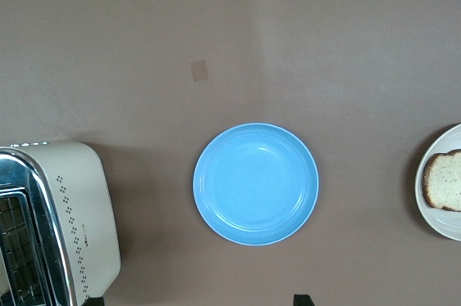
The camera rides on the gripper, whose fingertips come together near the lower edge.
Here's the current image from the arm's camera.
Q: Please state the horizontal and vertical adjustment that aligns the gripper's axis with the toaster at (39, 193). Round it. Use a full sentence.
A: Aligning the claw with the toaster at (39, 193) in the end effector's frame takes 19 cm left and 3 cm up.
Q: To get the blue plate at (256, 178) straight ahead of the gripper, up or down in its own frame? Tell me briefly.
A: Move up.
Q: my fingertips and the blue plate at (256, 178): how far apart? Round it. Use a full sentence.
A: Measured at the fingertips, my distance to the blue plate at (256, 178) is 36 cm.
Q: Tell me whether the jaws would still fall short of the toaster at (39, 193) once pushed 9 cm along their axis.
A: Yes.
